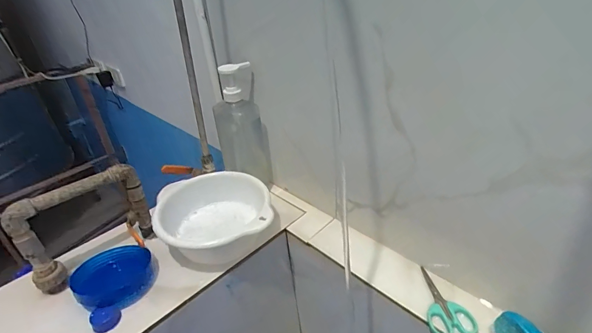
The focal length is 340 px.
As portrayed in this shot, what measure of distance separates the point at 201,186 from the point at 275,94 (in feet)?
0.80

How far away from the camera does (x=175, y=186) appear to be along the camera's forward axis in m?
0.67

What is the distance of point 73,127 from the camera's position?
6.264 ft

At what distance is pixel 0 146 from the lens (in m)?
1.40

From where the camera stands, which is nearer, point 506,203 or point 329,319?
point 506,203

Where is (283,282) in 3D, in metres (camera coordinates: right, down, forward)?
(-0.024, 0.235, 0.685)

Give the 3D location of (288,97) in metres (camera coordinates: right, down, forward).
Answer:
(-0.016, -0.144, 0.707)

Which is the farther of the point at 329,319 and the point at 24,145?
the point at 24,145

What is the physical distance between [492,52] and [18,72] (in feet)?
6.31

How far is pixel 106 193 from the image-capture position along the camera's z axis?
1.952 feet

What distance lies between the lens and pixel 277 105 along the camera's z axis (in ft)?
2.37

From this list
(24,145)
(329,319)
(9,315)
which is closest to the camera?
(9,315)

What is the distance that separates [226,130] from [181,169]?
13.0cm

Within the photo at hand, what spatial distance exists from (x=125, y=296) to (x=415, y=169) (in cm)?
48.9

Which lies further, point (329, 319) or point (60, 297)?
point (329, 319)

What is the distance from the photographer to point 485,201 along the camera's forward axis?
0.44 m

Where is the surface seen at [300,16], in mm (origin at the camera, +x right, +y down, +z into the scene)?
(8, -250, 566)

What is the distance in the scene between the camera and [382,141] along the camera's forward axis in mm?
518

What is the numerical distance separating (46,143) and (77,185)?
1190mm

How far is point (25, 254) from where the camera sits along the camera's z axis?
0.53m

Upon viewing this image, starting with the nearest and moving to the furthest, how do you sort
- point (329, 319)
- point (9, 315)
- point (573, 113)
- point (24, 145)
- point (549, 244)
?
point (573, 113)
point (549, 244)
point (9, 315)
point (329, 319)
point (24, 145)

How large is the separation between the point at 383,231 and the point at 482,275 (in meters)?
0.16

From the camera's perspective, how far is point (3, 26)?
4.844 feet
